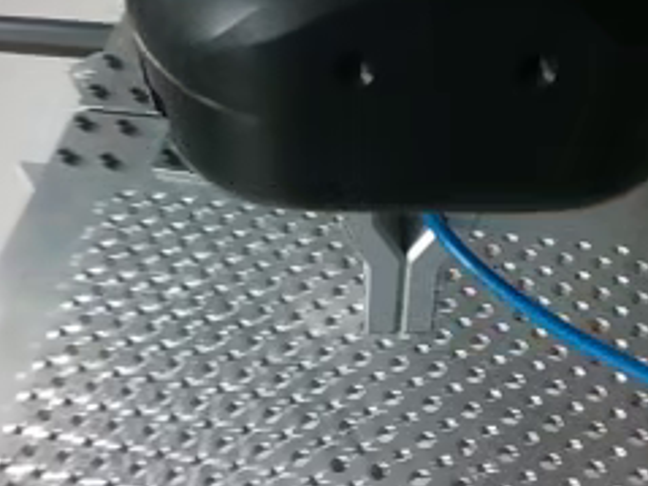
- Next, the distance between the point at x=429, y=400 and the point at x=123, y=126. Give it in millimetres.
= 285
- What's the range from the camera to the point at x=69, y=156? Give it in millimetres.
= 550
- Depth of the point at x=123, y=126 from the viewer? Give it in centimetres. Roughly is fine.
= 56
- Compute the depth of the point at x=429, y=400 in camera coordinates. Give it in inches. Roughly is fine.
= 16
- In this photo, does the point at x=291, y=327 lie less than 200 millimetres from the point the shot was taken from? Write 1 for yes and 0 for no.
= 0
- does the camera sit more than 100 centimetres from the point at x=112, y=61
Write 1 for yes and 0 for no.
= 0
